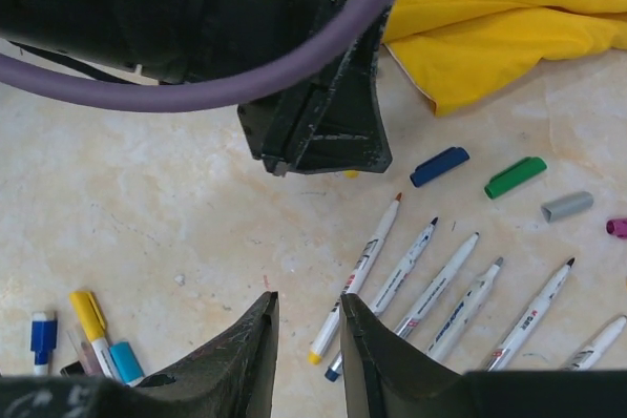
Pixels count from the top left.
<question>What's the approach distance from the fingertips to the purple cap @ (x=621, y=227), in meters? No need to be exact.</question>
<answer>Looking down the gripper's axis, the fingertips are behind the purple cap @ (x=621, y=227) by 0.10 m.</answer>
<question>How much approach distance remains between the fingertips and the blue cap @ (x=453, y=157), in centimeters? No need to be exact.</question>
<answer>The axial distance from the jaws to the blue cap @ (x=453, y=157) is 15 cm.</answer>
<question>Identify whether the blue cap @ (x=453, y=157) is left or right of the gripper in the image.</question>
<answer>In this image, the blue cap @ (x=453, y=157) sits on the gripper's right.</answer>
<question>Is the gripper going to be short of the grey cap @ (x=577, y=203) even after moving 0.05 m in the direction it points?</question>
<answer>yes</answer>
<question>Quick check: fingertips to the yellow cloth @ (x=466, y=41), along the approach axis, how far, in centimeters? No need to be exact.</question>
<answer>The forward distance from the fingertips along the gripper's pointing direction to the yellow cloth @ (x=466, y=41) is 22 cm.</answer>
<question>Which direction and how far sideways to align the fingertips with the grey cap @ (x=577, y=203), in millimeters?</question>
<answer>Measured left/right from the fingertips, the grey cap @ (x=577, y=203) sits 177 mm right.</answer>
